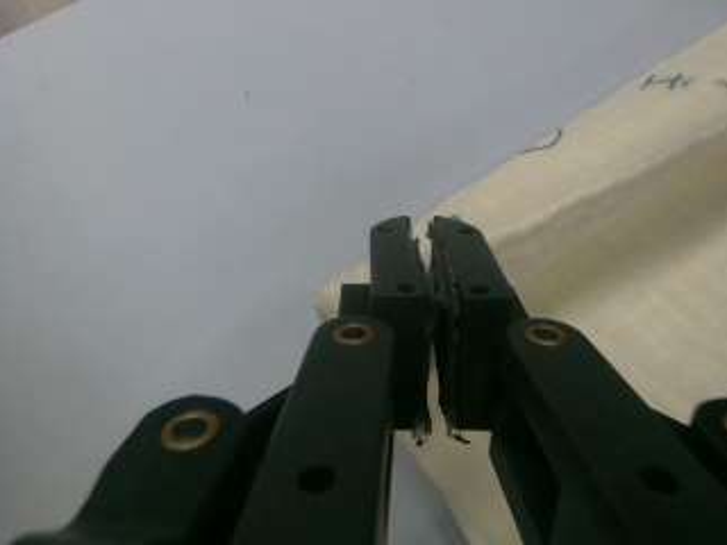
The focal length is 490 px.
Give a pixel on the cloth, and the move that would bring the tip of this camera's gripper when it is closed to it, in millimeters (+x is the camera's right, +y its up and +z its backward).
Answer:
(682, 228), offset (88, 9, -38)

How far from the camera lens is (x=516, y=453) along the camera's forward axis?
7.3 centimetres

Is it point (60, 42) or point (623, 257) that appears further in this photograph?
point (60, 42)

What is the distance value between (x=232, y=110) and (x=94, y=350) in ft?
0.357

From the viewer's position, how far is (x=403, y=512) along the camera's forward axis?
0.125 meters

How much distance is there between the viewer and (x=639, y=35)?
0.641ft

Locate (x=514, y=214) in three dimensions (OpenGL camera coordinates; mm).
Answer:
(39, 15, -125)

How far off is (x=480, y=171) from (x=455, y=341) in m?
0.106

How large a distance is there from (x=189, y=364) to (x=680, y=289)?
146 mm

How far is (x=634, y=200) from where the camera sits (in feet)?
0.464

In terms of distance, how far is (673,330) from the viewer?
12.7 cm

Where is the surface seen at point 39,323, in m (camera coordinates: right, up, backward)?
(-0.107, -0.017, -0.168)

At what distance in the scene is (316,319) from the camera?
15.5 centimetres

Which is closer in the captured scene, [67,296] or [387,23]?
[67,296]

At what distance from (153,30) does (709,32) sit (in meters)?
0.244

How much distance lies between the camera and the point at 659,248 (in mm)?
142

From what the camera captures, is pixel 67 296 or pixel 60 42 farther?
pixel 60 42

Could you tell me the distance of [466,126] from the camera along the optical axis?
0.609 feet
